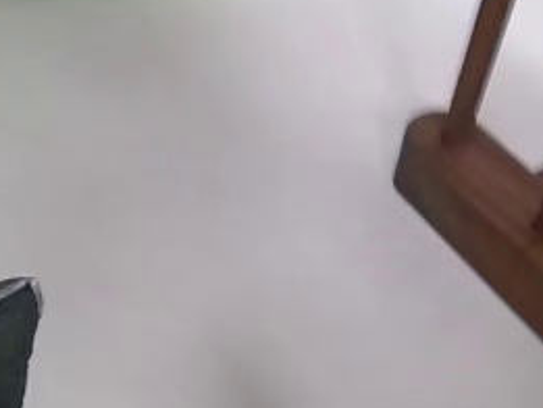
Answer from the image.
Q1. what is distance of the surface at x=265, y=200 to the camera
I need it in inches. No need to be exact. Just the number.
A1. 9

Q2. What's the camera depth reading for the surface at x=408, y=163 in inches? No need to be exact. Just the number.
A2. 9

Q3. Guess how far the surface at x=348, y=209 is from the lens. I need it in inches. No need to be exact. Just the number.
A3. 9

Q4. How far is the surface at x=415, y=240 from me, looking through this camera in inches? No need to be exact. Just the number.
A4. 9

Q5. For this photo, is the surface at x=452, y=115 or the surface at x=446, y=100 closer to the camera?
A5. surface at x=452, y=115

